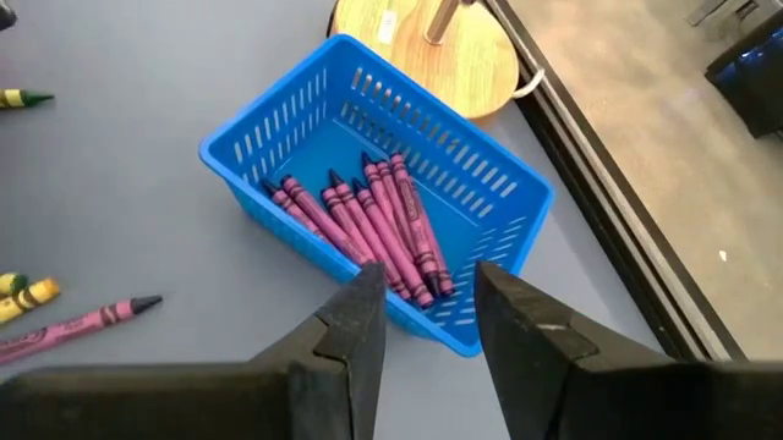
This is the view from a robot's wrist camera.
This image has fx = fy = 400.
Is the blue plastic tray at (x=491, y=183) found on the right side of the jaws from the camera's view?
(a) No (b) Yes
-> b
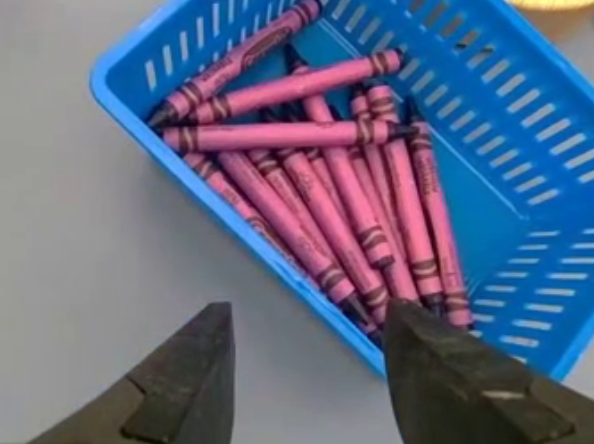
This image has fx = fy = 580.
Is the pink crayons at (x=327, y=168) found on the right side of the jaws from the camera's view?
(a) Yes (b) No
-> a
